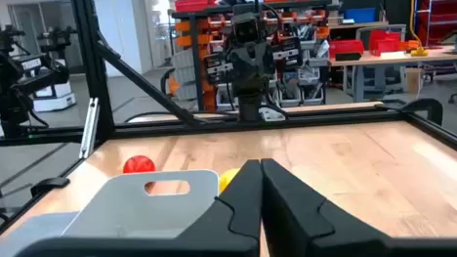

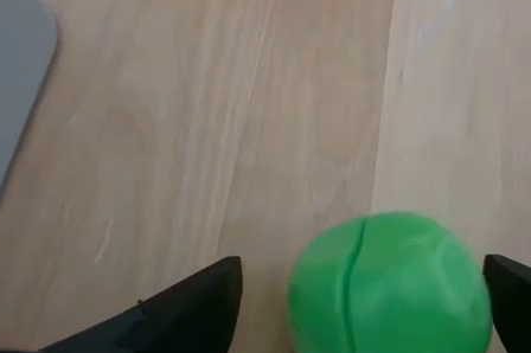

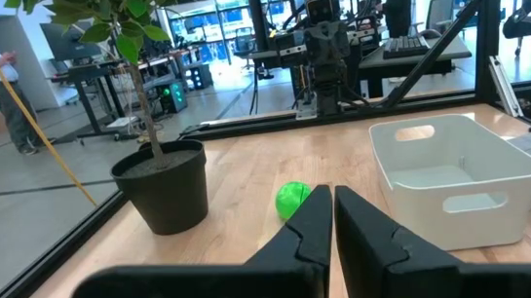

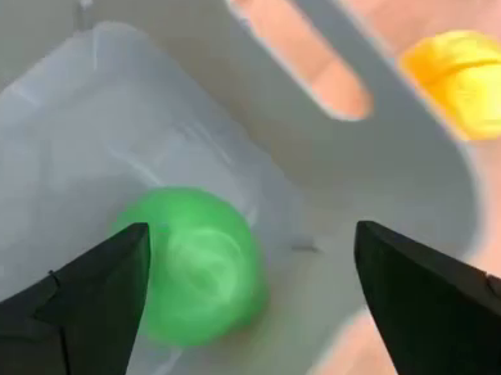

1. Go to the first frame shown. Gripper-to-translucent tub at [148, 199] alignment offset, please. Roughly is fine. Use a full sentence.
Move 0.11 m to the left and 0.18 m down to align with the translucent tub at [148, 199].
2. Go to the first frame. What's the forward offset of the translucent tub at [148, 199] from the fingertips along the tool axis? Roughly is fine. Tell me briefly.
Close to 0.24 m.
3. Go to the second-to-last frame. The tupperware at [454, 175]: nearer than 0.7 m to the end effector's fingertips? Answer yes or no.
Yes.
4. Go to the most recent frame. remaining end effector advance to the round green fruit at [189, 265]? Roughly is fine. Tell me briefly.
It's 0.01 m.
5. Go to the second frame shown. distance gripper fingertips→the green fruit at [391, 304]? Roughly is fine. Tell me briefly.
The gap is 0.03 m.
